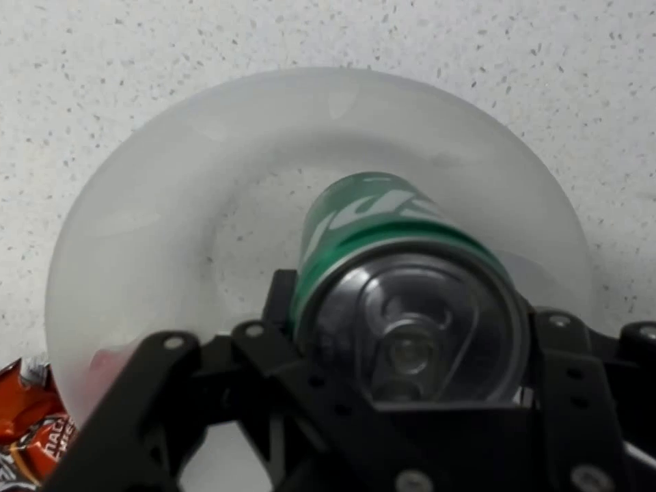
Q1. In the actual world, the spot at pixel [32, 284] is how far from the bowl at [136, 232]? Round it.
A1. About 9 cm.

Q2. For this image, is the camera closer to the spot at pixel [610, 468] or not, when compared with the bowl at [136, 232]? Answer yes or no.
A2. Yes.

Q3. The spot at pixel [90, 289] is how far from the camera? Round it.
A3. About 23 cm.

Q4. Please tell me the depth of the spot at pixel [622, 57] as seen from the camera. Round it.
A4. About 25 cm.

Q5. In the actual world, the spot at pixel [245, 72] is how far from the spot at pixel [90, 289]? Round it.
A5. About 13 cm.

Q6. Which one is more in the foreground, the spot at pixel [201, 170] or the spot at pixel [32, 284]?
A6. The spot at pixel [201, 170].

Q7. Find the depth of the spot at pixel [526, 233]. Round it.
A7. About 23 cm.

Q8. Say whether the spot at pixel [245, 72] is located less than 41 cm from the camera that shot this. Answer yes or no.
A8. Yes.

